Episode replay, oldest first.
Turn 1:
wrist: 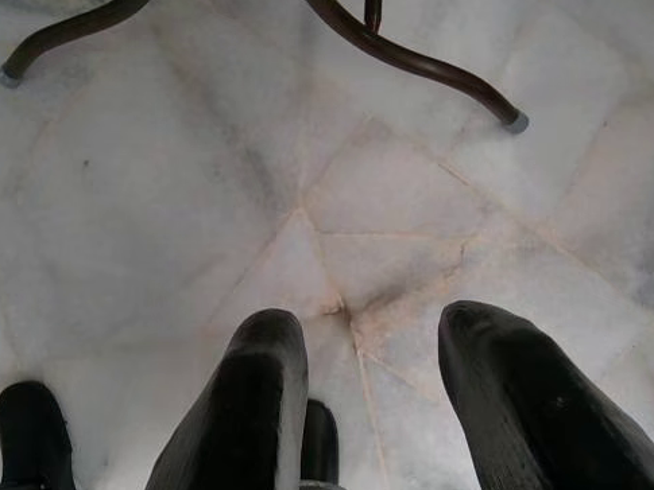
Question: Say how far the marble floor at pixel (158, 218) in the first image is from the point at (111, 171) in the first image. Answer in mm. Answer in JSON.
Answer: {"answer_mm": 84}

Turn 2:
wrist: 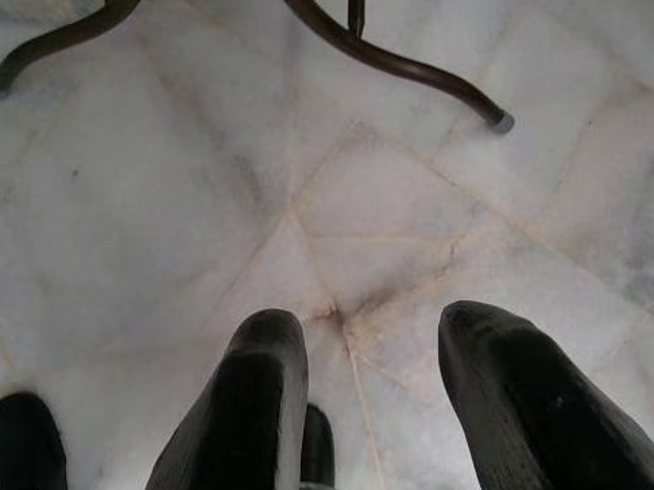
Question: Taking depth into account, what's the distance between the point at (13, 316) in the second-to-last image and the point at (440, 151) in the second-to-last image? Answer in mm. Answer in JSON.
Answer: {"answer_mm": 549}

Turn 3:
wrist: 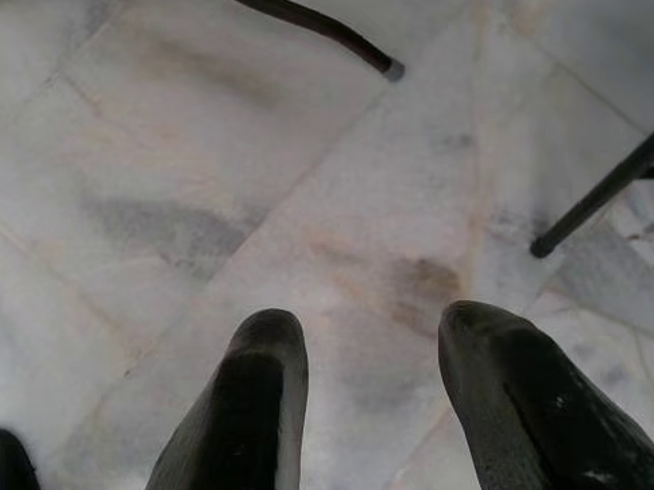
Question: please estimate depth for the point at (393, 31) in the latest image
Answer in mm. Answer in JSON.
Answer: {"answer_mm": 728}

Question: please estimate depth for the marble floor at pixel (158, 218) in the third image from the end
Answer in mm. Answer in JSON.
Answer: {"answer_mm": 653}

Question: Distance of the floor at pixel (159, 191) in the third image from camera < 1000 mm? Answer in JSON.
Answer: {"answer": true}

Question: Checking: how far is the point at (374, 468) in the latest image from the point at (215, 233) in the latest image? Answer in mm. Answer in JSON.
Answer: {"answer_mm": 340}

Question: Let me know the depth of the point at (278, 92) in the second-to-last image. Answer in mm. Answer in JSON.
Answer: {"answer_mm": 685}

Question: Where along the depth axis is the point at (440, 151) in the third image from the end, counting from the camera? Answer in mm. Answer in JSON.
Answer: {"answer_mm": 675}

